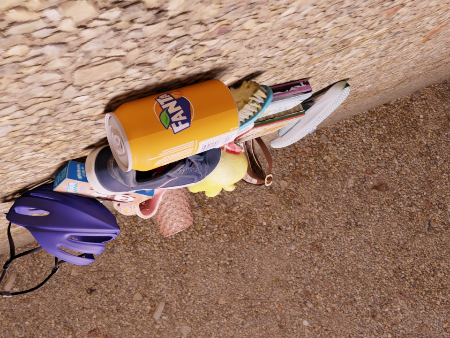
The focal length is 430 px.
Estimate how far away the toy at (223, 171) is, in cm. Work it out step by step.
Edge pixels: (233, 142), (191, 192)
Real size across the line of sight ≈ 14.2 cm
Apparent size = √((233 - 191)² + (192 - 142)²) = 65 px
Depth = focal length × real size / apparent size = 430 × 14.2 / 65 = 93.9 cm
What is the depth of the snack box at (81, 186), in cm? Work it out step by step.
Edge pixels: (56, 174), (154, 194)
Real size across the line of sight ≈ 17.1 cm
Apparent size = √((154 - 56)² + (194 - 174)²) = 100 px
Depth = focal length × real size / apparent size = 430 × 17.1 / 100 = 73.5 cm
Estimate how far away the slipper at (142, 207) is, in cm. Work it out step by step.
Edge pixels: (113, 206), (166, 190)
Real size across the line of sight ≈ 13.7 cm
Apparent size = √((166 - 113)² + (206 - 190)²) = 55 px
Depth = focal length × real size / apparent size = 430 × 13.7 / 55 = 107.1 cm
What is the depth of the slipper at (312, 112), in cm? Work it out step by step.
Edge pixels: (344, 80), (277, 148)
Real size across the line of sight ≈ 23.5 cm
Apparent size = √((344 - 277)² + (148 - 80)²) = 95 px
Depth = focal length × real size / apparent size = 430 × 23.5 / 95 = 106.4 cm
